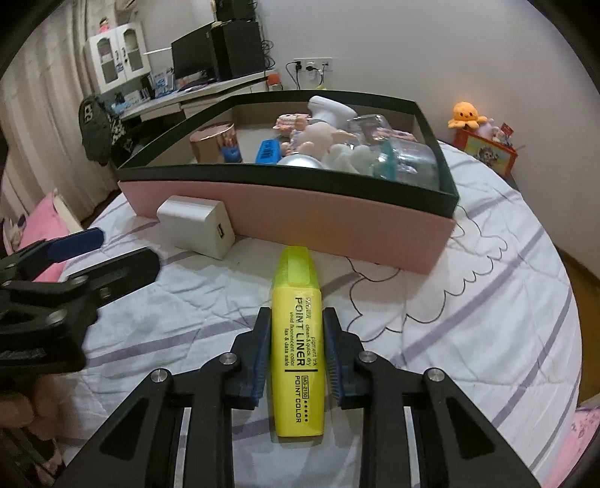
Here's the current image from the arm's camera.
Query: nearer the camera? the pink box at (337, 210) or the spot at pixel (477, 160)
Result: The pink box at (337, 210).
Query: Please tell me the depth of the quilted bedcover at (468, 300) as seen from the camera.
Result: Around 11.2cm.
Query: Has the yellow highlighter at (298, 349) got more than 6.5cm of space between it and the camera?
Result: Yep.
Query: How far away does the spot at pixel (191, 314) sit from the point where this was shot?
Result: Around 12.7cm.
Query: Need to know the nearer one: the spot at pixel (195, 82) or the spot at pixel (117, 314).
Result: The spot at pixel (117, 314).
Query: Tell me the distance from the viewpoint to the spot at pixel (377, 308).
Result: Around 12.0cm.
